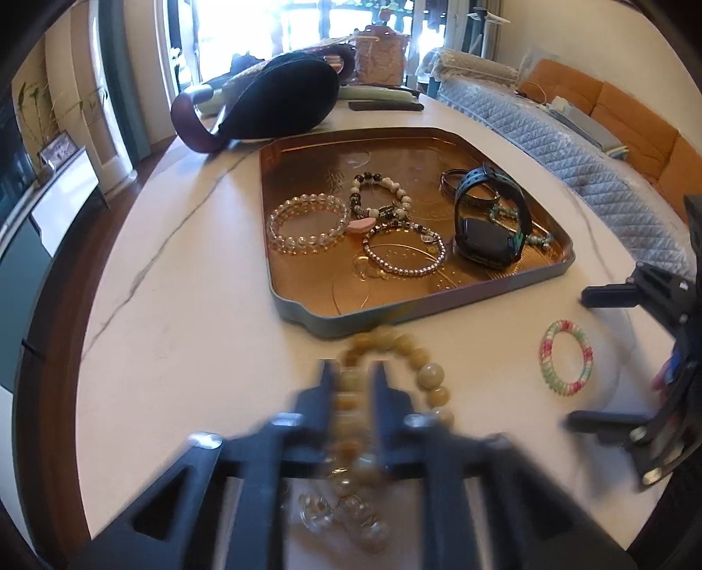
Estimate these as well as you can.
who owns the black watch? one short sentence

I can't tell who owns it from the photo.

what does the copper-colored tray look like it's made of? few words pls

Shiny metal, by the look

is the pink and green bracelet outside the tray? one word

Yes

The spot located at [386, 105] — depth? Use cm. Format: JSON

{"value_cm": 40.3}

pixel [420, 469] or pixel [177, 375] nearer to camera
Format: JSON

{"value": "pixel [420, 469]"}

Does the camera see the spot located at [281, 101] from a shorter distance than pixel [390, 385]? Format: JSON

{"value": false}

